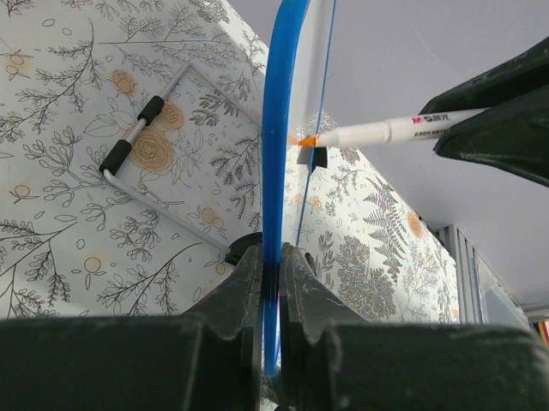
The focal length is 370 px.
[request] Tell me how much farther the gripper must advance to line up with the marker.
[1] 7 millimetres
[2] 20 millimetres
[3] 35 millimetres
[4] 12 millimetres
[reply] 3
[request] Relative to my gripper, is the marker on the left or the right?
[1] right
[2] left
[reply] 1
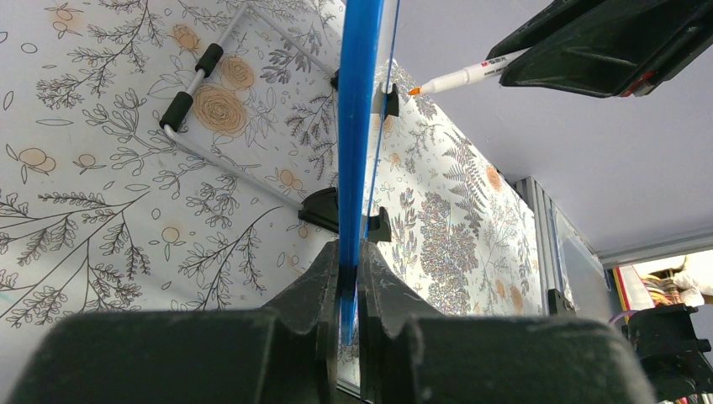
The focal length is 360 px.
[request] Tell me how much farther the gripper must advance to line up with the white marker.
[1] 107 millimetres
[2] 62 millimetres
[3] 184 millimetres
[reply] 1
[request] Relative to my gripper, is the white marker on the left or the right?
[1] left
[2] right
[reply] 2
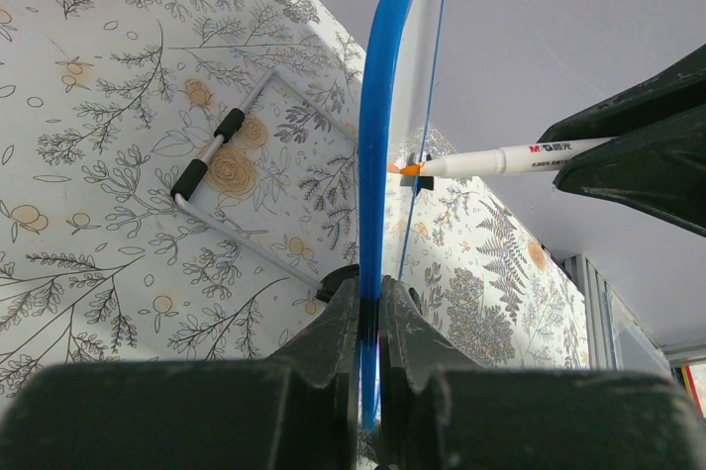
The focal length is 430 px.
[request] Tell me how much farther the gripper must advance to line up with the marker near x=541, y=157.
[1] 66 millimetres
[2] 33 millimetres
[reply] 2
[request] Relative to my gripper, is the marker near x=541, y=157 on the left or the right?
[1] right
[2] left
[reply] 1
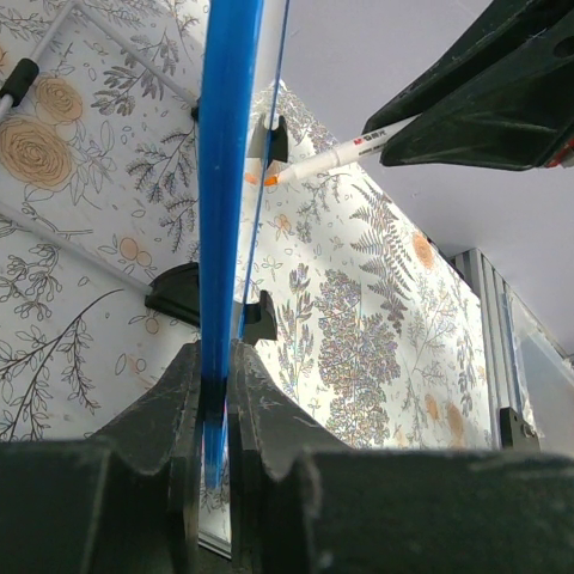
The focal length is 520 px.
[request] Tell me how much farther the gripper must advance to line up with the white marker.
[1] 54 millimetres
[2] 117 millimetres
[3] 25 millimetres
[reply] 2
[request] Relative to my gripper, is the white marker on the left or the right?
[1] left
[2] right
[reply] 2
